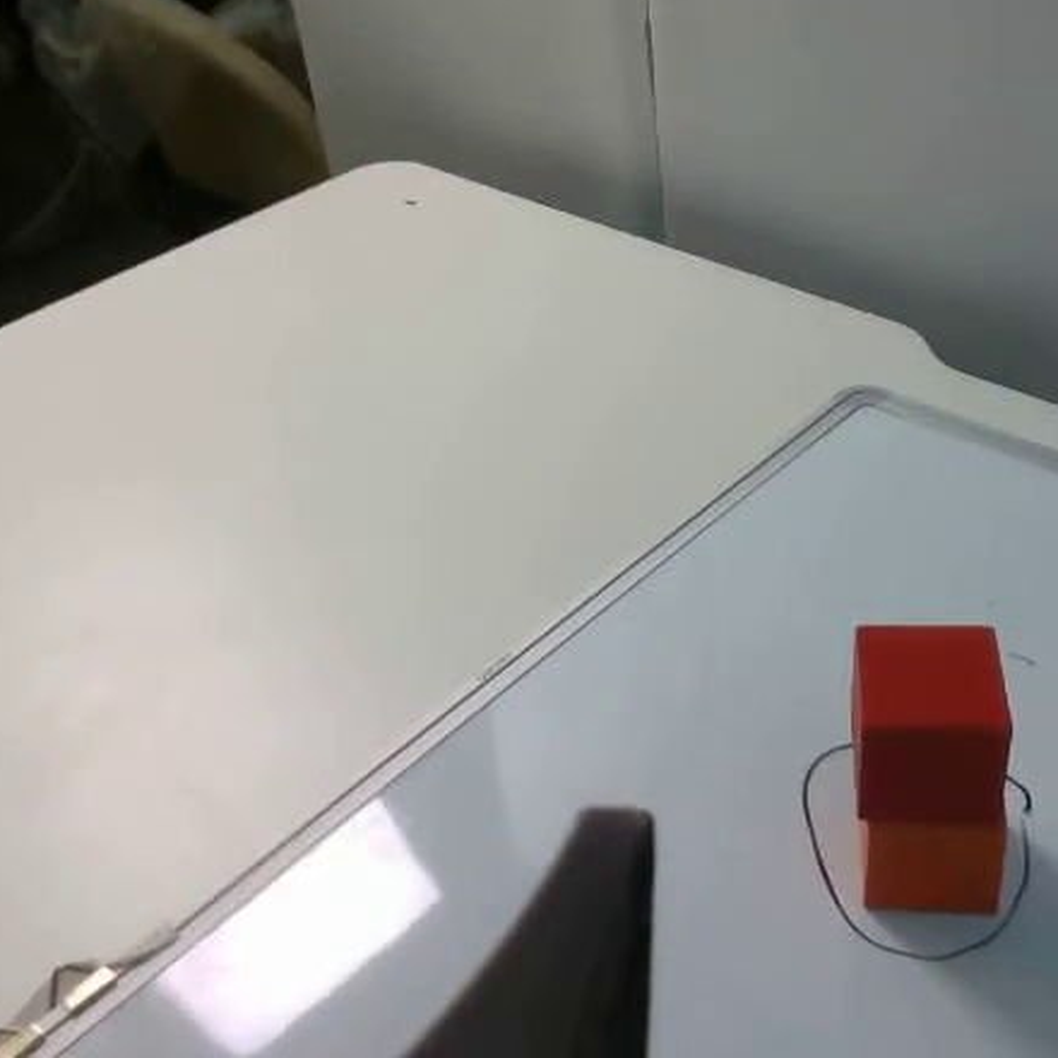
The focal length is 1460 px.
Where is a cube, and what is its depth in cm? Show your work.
Pixel: (931, 698)
Opposite edges: (932, 626), (932, 823)
Apparent size = 823 - 626 = 197 px
Physical size ≈ 6.9 cm
Distance from the camera = focal length × physical size / apparent size = 1460 × 6.9 / 197 = 51.1 cm
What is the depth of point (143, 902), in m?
0.573
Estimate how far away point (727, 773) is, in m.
0.608
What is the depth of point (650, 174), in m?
1.062
